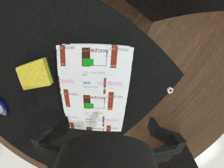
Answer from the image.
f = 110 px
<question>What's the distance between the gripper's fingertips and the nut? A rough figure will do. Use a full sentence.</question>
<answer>The distance separating the nut from the fingertips is 23 centimetres.</answer>
